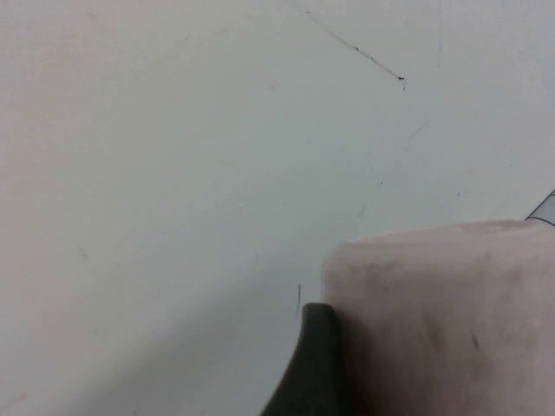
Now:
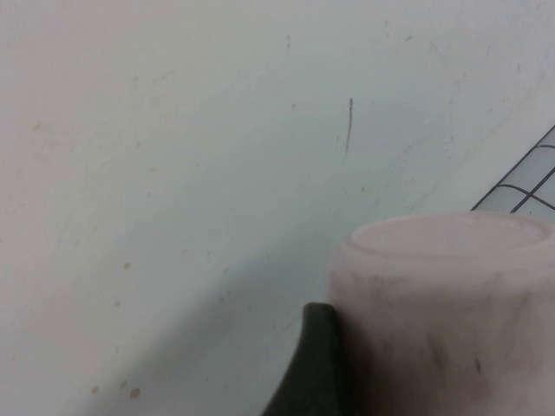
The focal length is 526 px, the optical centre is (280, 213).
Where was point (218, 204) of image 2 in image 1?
[198, 369]
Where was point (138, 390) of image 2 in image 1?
out of view
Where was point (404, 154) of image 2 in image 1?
hidden
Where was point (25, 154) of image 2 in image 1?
[77, 353]
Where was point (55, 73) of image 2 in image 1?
[103, 301]
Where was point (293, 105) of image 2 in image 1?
[256, 295]
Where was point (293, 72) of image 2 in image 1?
[257, 274]
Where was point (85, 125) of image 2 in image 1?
[116, 330]
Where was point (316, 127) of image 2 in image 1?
[273, 307]
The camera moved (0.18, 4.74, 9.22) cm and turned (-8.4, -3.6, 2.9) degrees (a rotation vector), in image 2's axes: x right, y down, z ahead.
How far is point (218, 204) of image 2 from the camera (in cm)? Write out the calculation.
Match in image 1: (198, 369)
Lens distortion: small
With the camera's turn undone = (198, 369) rotated by (8.4, 3.6, -2.9) degrees = (239, 290)
Shift in y = 290 - 204 = 86 px
Pixels from centre = 290 - 213 = 77 px
Depth = (focal length × move down - pixels from centre × move ahead) / shift = (526 × 4.74 - 77 × 9.22) / 86 = (2493.24 - 709.94) / 86 = 1783.3 / 86 = 20.7 cm
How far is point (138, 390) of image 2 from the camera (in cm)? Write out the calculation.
Match in image 1: out of view, so can't triangulate
Estimated depth ≈ 22.4 cm
